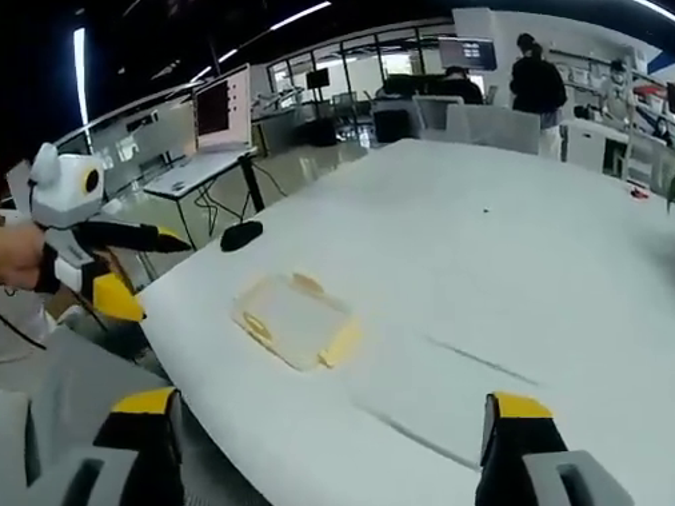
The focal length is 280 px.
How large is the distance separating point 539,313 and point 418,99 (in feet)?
6.842

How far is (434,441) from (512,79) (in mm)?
2683

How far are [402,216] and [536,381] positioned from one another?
0.400m

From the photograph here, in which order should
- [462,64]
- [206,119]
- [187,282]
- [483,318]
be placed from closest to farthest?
[483,318], [187,282], [206,119], [462,64]

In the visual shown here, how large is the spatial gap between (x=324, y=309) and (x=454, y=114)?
116.0 cm

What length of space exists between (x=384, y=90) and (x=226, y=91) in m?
4.838

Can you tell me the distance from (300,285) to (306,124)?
211.04 inches

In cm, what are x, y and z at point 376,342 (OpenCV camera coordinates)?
(4.6, 10.3, 31.2)

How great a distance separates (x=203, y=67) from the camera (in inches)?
180.95

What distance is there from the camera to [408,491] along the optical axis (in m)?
0.165

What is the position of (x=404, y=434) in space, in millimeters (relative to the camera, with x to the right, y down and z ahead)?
(63, 165, 213)

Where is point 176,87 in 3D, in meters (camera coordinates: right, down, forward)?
(-3.427, -3.621, 4.568)

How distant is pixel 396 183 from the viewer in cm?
70.2

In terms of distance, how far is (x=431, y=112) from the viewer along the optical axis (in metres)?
1.870

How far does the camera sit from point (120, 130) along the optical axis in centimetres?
405.9

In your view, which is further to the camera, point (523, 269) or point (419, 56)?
point (419, 56)

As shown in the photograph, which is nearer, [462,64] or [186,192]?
[186,192]

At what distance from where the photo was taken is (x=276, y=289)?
0.425 meters

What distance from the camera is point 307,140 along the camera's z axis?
525.8cm

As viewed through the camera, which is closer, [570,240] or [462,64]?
[570,240]

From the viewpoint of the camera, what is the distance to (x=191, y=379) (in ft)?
0.969

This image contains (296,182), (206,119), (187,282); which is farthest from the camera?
(296,182)

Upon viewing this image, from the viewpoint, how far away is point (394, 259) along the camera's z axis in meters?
0.438
